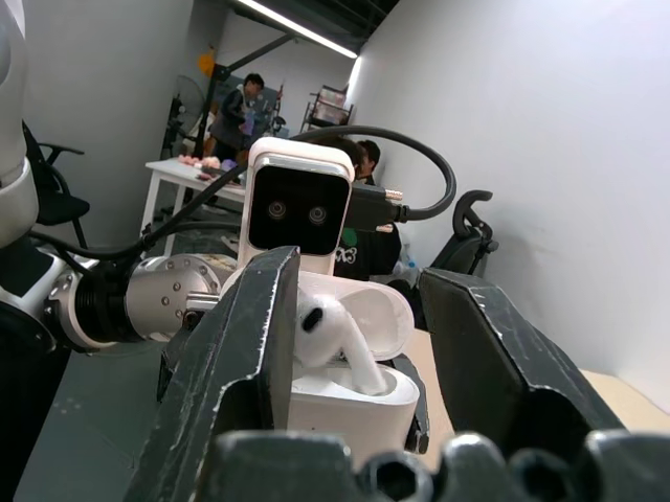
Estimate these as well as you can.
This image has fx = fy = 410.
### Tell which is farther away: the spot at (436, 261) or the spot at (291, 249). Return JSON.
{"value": "spot at (436, 261)"}

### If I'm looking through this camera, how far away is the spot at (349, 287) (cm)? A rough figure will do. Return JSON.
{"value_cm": 13}

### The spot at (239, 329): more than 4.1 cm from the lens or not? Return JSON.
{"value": true}

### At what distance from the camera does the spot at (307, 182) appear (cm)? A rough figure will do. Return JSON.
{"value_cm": 17}

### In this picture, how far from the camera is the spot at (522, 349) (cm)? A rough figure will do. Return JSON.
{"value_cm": 6}

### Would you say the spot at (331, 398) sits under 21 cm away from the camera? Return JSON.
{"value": true}

